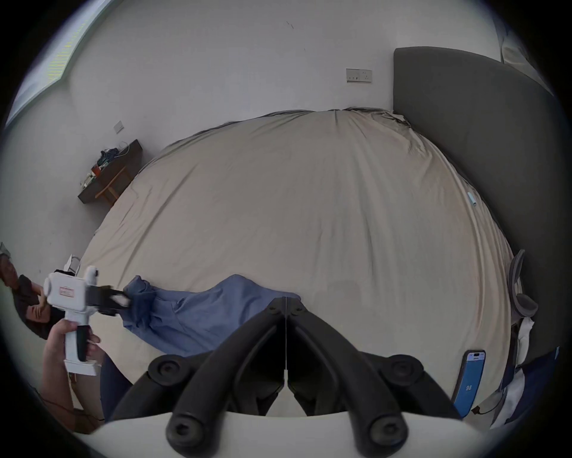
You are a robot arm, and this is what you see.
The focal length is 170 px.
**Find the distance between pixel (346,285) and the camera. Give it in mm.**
285

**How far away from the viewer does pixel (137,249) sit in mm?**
438

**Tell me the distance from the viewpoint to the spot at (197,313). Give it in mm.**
275

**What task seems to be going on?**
Someone seems to be handling or folding a blue cloth on a bed with hand-held grippers.

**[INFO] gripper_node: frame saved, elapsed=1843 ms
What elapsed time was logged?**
The logged elapsed time was 1843 ms.

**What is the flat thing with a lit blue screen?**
A phone

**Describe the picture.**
A fisheye view shows a bed with a beige sheet and a dark headboard, a crumpled blue cloth, a phone, a hand holding a white gripper at the left, and black gripper jaws in the foreground.

